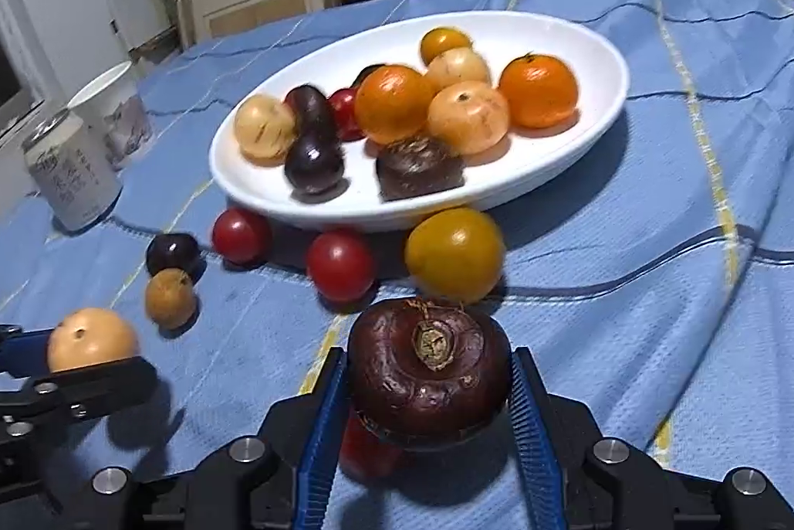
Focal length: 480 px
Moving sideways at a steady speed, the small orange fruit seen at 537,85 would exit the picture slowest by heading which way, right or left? left
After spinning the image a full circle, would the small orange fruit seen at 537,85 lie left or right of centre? right
